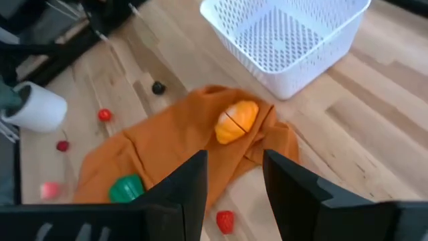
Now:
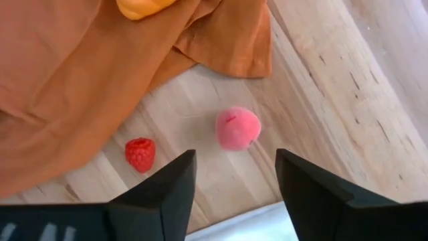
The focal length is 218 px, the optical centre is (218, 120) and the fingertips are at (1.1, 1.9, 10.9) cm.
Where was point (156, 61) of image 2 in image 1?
[235, 164]
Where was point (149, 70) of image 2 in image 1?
[231, 169]
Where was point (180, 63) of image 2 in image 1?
[248, 164]
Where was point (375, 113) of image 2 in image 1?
[382, 188]
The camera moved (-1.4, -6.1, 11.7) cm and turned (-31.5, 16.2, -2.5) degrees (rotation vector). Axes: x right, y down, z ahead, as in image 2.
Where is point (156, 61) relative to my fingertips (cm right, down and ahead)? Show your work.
In image 1: (235, 164)
Lens distortion: small
With the camera's turn undone = (235, 164) rotated by (31.5, -16.2, 2.5) degrees = (171, 38)
Shift in y = 38 - 61 = -23 px
Pixels from centre = 38 - 120 = -82 px
Depth = (focal length × move down - pixels from centre × move ahead) / shift = (218 × (-6.1) - (-82) × 11.7) / (-23) = (-1329.8 - (-959.4)) / (-23) = -370.4 / (-23) = 16.1 cm
Right of the camera = (x - centre x) × depth / focal length = (156 - 218) × 16.1 / 218 = -4.6 cm
Down from the camera = (y - centre y) × depth / focal length = (61 - 120) × 16.1 / 218 = -4.4 cm
From the fingertips = (right, down, depth) - fingertips = (-4.6, -4.4, 16.1) - (1.1, 1.9, 10.9) = (-5.7, -6.3, 5.2) cm
Between the fingers? no
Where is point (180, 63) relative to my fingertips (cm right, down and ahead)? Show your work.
In image 1: (248, 164)
Lens distortion: small
With the camera's turn undone = (248, 164) rotated by (31.5, -16.2, 2.5) degrees = (185, 39)
Shift in y = 39 - 63 = -24 px
Pixels from centre = 39 - 120 = -81 px
Depth = (focal length × move down - pixels from centre × move ahead) / shift = (218 × (-6.1) - (-81) × 11.7) / (-24) = (-1329.8 - (-947.7)) / (-24) = -382.1 / (-24) = 15.9 cm
Right of the camera = (x - centre x) × depth / focal length = (180 - 218) × 15.9 / 218 = -2.8 cm
Down from the camera = (y - centre y) × depth / focal length = (63 - 120) × 15.9 / 218 = -4.2 cm
From the fingertips = (right, down, depth) - fingertips = (-2.8, -4.2, 15.9) - (1.1, 1.9, 10.9) = (-3.9, -6.1, 5.0) cm
Between the fingers? no
